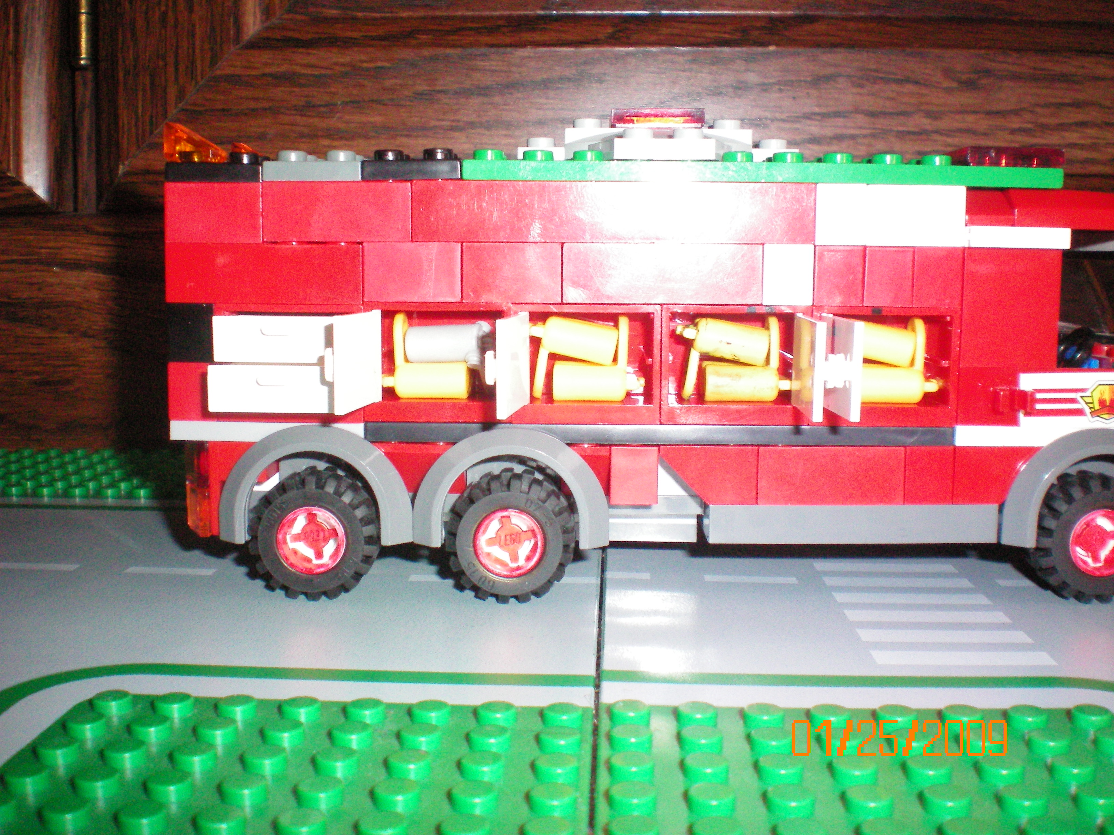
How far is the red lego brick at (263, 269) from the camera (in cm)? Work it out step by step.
Endpoints: (165, 273), (361, 273)
Physical size ≈ 3.2 cm
Size in the image = 361 - 165 = 196 px
Focal length ≈ 1220 px
Distance = focal length * physical size / size in the image = 1220 * 3.2 / 196 = 19.9 cm
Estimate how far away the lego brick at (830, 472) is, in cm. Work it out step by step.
Endpoints: (758, 476), (904, 476)
Physical size ≈ 2.4 cm
Size in the image = 904 - 758 = 146 px
Distance = focal length * physical size / size in the image = 1220 * 2.4 / 146 = 20.1 cm
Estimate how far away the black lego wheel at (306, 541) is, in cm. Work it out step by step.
Endpoints: (314, 467), (314, 600)
Physical size ≈ 2.2 cm
Size in the image = 600 - 467 = 133 px
Distance = focal length * physical size / size in the image = 1220 * 2.2 / 133 = 20.2 cm
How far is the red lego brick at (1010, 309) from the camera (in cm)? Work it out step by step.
Endpoints: (1010, 248), (1011, 368)
Physical size ≈ 1.9 cm
Size in the image = sqrt((1011 - 1010)^2 + (368 - 248)^2) = 120 px
Distance = focal length * physical size / size in the image = 1220 * 1.9 / 120 = 19.3 cm
